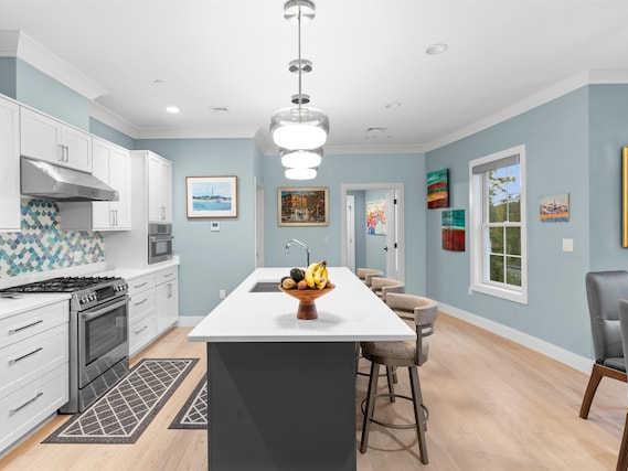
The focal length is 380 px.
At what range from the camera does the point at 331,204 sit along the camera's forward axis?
6.23m

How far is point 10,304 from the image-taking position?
2187mm

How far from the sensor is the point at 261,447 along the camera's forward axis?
1736 mm

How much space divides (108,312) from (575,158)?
430 centimetres

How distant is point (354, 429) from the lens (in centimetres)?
176

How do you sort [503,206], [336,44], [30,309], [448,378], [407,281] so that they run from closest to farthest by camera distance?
[30,309], [336,44], [448,378], [503,206], [407,281]

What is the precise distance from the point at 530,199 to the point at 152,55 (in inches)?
154

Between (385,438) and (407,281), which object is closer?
(385,438)

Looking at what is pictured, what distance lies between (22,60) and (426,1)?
9.25ft

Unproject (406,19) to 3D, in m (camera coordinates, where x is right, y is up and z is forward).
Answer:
(0.60, 1.41, 2.49)

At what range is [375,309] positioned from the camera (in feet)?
6.86

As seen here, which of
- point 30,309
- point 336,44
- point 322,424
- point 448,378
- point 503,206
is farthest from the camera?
point 503,206

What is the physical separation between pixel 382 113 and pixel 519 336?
2.98m

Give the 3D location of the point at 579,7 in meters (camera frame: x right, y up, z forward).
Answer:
(1.66, 1.43, 2.43)

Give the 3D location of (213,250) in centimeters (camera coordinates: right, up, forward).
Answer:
(-135, -21, 501)

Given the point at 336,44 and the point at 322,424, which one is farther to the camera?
the point at 336,44

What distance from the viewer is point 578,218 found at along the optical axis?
3.52 m

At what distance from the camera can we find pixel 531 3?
237cm

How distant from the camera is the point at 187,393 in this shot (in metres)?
2.94

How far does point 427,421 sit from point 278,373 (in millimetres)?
1373

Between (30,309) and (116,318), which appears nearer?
(30,309)

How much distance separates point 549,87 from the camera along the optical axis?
379cm

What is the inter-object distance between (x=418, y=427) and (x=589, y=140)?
9.70 ft
